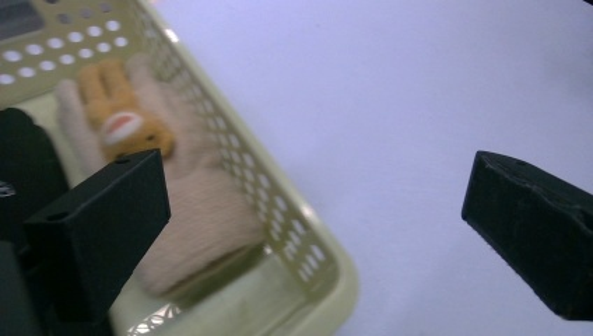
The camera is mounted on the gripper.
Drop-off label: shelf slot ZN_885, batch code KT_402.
> distance the spot at pixel [225, 304] and the plush toy near [122, 122]
about 123 mm
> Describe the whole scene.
A basket with rows of holes in its sides sits on a plain pale surface, holding a folded cloth, a small plush toy and a dark item. Two black gripper fingers reach in from the left and right edges. Much of the surface to the right of the basket is empty.
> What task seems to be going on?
Picking or placing soft items at a container
> The spot at pixel [41, 25] to the pinkish soft cloth near [203, 216], how far?
about 216 mm
> The spot at pixel [41, 25] and the pinkish soft cloth near [203, 216]: which is further from the camera?
the spot at pixel [41, 25]
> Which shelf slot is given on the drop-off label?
The shelf slot on the label is ZN_885.
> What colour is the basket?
Pale yellow-green
> Depth estimate for the plush toy near [122, 122], please.
about 171 mm
